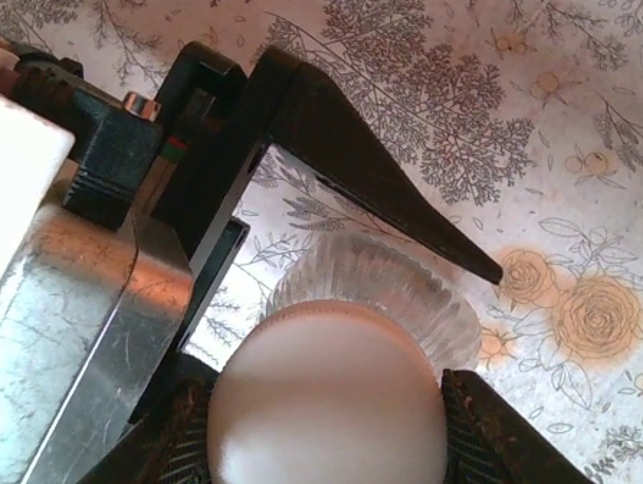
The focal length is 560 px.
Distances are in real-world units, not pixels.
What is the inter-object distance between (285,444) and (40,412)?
0.119 feet

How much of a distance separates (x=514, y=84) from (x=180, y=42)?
0.180 m

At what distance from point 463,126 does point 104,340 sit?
0.243 metres

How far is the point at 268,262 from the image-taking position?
30.0cm

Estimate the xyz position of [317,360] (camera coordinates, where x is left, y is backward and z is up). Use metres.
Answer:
(0.001, -0.090, -0.019)

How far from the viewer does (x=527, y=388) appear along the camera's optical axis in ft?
0.938

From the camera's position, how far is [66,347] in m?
0.080

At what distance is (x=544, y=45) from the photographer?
282mm

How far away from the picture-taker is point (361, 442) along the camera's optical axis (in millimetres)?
88

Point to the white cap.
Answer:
(327, 434)

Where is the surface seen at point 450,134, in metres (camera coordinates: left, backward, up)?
(-0.067, -0.288, 0.055)

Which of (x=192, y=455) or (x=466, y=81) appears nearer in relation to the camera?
(x=192, y=455)

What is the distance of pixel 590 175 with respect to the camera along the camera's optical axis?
281mm

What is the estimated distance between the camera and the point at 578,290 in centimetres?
28.2

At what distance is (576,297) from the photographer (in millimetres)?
282

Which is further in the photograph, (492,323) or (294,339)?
(492,323)

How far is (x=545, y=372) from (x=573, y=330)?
0.98 inches
